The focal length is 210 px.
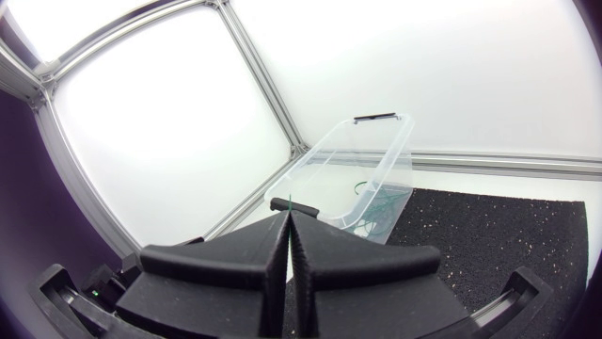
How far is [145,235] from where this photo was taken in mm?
537

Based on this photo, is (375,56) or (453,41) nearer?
(453,41)

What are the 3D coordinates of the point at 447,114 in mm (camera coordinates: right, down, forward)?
(366, -105, 400)

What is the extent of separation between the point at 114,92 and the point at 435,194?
896mm

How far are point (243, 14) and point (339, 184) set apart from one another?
0.667 metres

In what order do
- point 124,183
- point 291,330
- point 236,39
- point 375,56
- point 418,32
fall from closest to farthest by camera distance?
point 291,330 → point 418,32 → point 375,56 → point 124,183 → point 236,39

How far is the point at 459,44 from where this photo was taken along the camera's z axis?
285 millimetres

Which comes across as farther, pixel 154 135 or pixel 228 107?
pixel 228 107

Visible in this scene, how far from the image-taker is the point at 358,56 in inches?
18.95

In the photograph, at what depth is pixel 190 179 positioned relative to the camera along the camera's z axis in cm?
63.7

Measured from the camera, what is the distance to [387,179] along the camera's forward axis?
346mm

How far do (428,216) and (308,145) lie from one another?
566 millimetres

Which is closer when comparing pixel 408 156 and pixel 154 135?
pixel 408 156

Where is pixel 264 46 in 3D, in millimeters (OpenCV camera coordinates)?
(-97, -397, 679)

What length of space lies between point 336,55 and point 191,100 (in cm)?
46.7

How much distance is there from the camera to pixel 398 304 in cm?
3.0

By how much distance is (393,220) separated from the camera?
38.8cm

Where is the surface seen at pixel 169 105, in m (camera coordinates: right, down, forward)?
(-0.385, -0.167, 0.581)

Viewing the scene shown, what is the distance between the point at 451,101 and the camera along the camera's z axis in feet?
1.222

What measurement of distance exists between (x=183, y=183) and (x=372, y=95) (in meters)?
0.620

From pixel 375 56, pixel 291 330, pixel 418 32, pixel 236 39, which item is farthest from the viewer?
pixel 236 39

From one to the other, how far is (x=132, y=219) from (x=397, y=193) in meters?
0.731

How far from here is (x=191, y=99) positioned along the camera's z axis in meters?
0.623
